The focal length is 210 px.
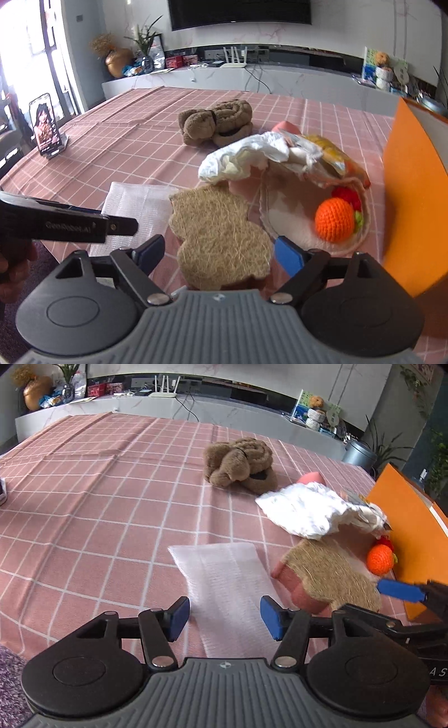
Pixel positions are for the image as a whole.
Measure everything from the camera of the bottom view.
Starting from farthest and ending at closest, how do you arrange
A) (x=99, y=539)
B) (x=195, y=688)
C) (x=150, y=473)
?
(x=150, y=473) > (x=99, y=539) > (x=195, y=688)

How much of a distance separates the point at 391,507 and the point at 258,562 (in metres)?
0.307

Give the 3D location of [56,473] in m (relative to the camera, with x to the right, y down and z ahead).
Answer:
(-0.288, -0.133, 0.249)

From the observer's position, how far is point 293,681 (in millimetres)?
51

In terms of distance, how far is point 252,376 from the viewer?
1208 mm

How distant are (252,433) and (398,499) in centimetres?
41.3

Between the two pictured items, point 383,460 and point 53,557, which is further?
point 383,460

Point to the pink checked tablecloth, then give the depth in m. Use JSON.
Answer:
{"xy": [98, 498], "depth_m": 0.230}

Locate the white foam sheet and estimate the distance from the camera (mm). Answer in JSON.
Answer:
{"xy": [224, 584], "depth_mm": 182}

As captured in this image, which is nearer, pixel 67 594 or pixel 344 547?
pixel 67 594

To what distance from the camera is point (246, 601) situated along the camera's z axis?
17.4 cm

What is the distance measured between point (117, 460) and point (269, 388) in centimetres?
161.9

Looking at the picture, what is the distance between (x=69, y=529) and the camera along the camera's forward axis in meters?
0.190

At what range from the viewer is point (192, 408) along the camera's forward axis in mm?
1224

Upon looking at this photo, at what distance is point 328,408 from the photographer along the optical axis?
4.321ft

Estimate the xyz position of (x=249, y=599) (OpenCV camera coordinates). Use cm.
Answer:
(2.0, 4.1, 17.6)

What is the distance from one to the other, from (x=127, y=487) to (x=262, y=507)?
0.184m

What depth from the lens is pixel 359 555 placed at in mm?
254

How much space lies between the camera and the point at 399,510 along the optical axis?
27.3 centimetres
